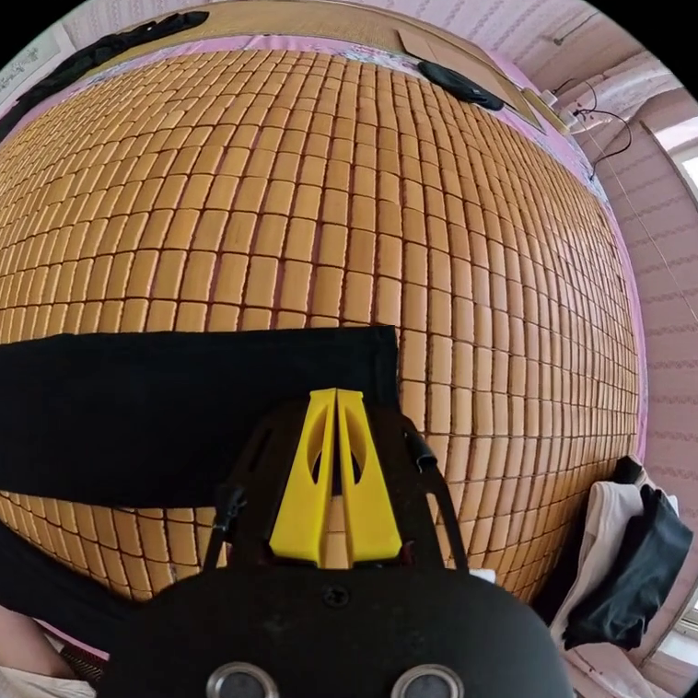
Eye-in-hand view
Input: How far would I have to move to get from the point at (x=409, y=291) to the point at (x=466, y=354) in a straight line?
a) 11 cm
b) 7 cm
Output: b
Input: i need the depth for the point at (x=409, y=291)
a) 32 cm
b) 19 cm
Output: b
Input: Can you see whether the point at (x=475, y=316) or the point at (x=336, y=291) is farther from the camera?
a) the point at (x=336, y=291)
b) the point at (x=475, y=316)
Output: b
